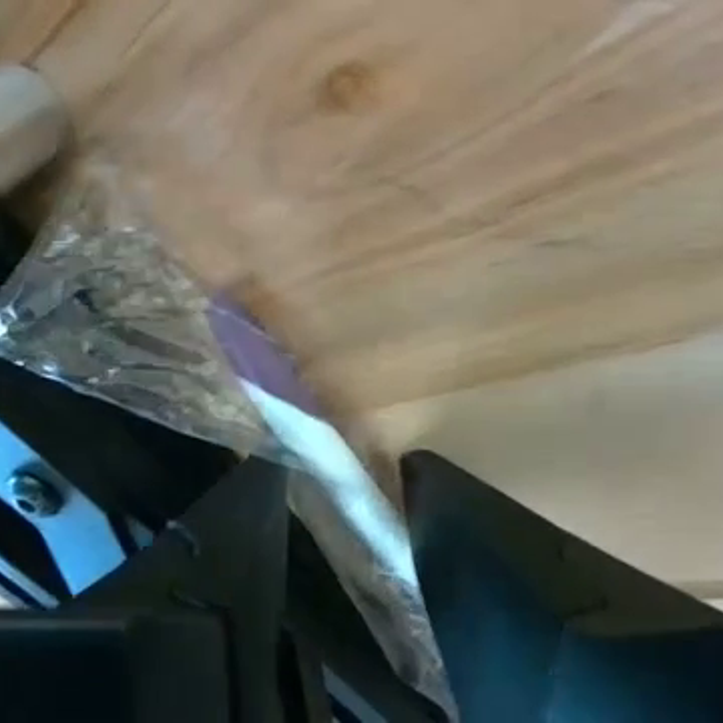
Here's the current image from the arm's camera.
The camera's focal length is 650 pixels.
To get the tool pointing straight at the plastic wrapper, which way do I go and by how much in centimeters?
3.5 centimetres left and 3.1 centimetres up should do it.
